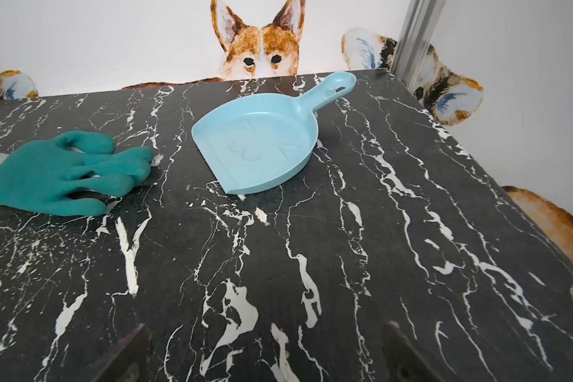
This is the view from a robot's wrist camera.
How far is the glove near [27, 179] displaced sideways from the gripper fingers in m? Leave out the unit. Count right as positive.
-0.241

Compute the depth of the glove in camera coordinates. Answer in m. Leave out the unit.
0.233

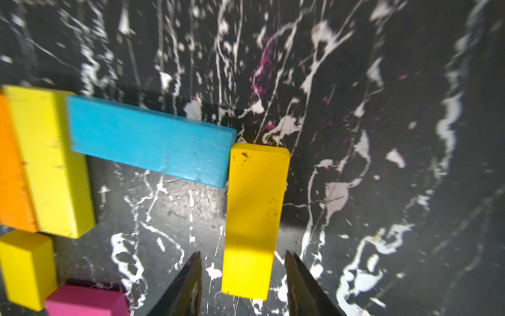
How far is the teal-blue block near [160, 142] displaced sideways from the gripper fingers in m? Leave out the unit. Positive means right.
-0.046

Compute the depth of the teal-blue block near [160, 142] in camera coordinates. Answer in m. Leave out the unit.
0.094

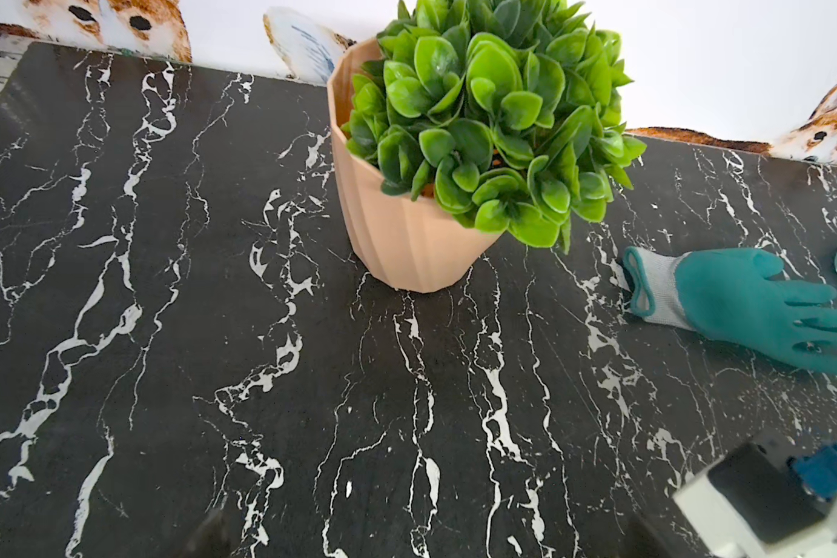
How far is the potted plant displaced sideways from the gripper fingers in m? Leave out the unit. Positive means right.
0.022

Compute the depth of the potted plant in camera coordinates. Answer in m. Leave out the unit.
0.175

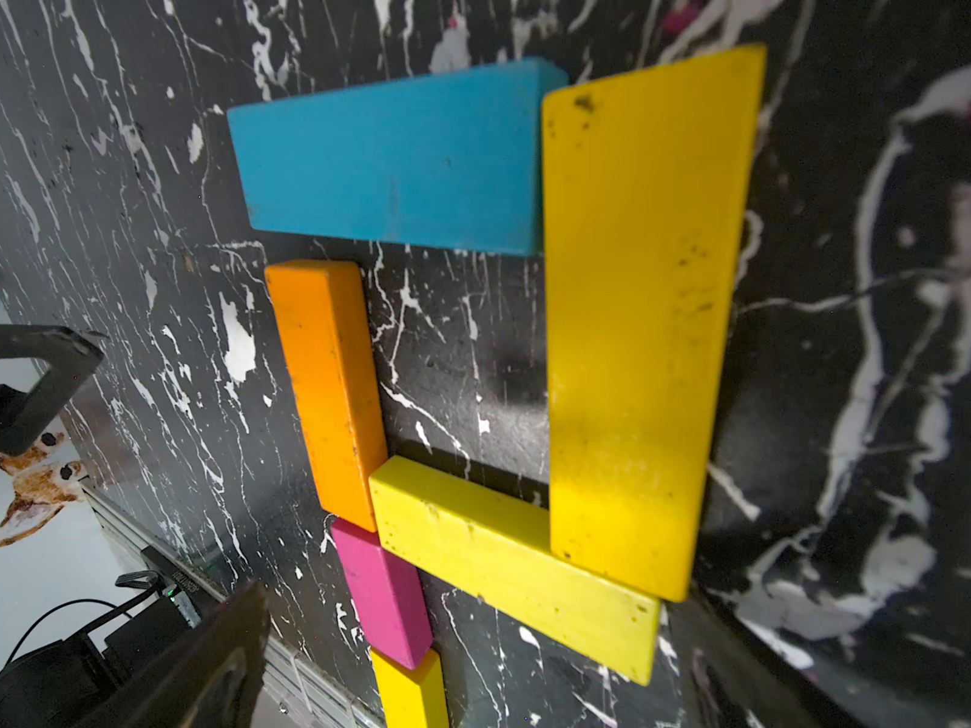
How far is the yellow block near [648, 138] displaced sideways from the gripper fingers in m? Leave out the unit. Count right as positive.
0.025

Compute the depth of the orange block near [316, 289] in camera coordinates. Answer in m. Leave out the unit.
0.116

